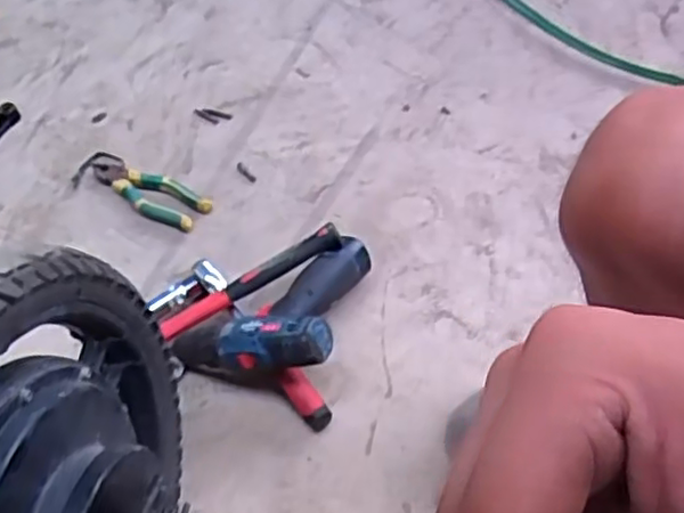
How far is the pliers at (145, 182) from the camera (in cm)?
94.1
